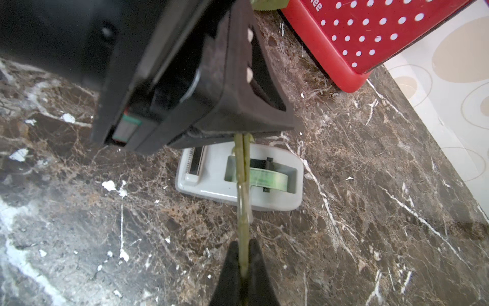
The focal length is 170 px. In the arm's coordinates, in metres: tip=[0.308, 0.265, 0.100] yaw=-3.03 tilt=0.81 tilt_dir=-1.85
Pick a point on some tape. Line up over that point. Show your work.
Tape: at (211, 185)
Going straight down, the gripper lands at: (212, 228)
Offset right in the image ≈ -0.012 m
Offset up in the image ≈ 0.036 m
Image right, in the arm's axes = (cos(yaw), sin(yaw)) = (cos(-3.03), sin(-3.03)) = (-0.994, -0.111)
Image up, in the arm's axes = (-sin(yaw), cos(yaw)) = (0.111, -0.994)
Move = offset right × image right + offset up × image up = -0.012 × (-0.994, -0.111) + 0.036 × (0.111, -0.994) = (0.016, -0.034) m
New position = tip + move = (0.308, 0.265) + (0.016, -0.034) = (0.324, 0.231) m
Distance to move = √(0.016² + (-0.034)²) = 0.038 m
Lined up before the move (within 0.02 m)? 0.038 ≥ 0.02, so no
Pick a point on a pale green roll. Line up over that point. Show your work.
Pale green roll: at (267, 180)
Going straight down, the gripper lands at: (212, 228)
Offset right in the image ≈ 0.031 m
Offset up in the image ≈ 0.041 m
Image right, in the arm's axes = (cos(yaw), sin(yaw)) = (cos(-3.03), sin(-3.03)) = (-0.994, -0.111)
Image up, in the arm's axes = (-sin(yaw), cos(yaw)) = (0.111, -0.994)
Move = offset right × image right + offset up × image up = 0.031 × (-0.994, -0.111) + 0.041 × (0.111, -0.994) = (-0.026, -0.044) m
New position = tip + move = (0.308, 0.265) + (-0.026, -0.044) = (0.282, 0.221) m
Distance to move = √((-0.026)² + (-0.044)²) = 0.051 m
Lined up before the move (within 0.02 m)? 0.051 ≥ 0.02, so no
